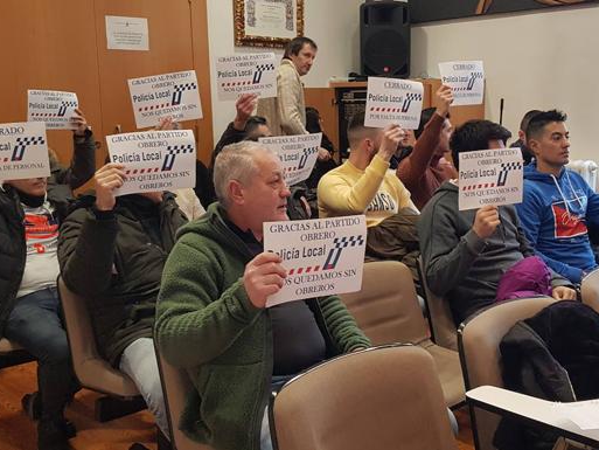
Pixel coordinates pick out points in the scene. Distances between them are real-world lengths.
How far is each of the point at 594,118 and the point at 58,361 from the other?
4.35 meters

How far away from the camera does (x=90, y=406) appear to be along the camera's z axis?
10.6 feet

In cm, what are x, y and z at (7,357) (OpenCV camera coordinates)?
(-123, 56, 292)

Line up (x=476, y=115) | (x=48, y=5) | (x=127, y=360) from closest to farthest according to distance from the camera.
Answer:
(x=127, y=360) → (x=48, y=5) → (x=476, y=115)

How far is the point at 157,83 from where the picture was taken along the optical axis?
10.9 feet

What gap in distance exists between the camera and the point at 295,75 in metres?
5.16

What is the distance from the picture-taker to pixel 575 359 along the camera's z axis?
73.1 inches

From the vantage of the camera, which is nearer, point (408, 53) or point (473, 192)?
point (473, 192)

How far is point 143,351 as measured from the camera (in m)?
2.34

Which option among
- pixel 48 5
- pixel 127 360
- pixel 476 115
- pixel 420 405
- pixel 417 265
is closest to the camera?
pixel 420 405

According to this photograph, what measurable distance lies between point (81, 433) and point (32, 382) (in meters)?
0.72

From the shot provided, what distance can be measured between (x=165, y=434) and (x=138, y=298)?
530 mm

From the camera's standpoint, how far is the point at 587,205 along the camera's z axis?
344 centimetres

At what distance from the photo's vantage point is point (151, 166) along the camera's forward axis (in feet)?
7.96

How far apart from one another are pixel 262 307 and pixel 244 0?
183 inches

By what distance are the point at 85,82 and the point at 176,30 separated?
865 millimetres

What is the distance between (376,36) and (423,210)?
387cm

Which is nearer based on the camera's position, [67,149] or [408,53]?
[67,149]

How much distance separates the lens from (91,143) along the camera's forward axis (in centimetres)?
351

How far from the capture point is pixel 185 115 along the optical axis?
3390mm

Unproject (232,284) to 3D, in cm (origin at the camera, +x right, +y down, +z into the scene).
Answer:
(-17, 15, 173)

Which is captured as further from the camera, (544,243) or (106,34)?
(106,34)

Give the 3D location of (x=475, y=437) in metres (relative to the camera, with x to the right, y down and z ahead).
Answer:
(0.47, 0.56, 1.81)
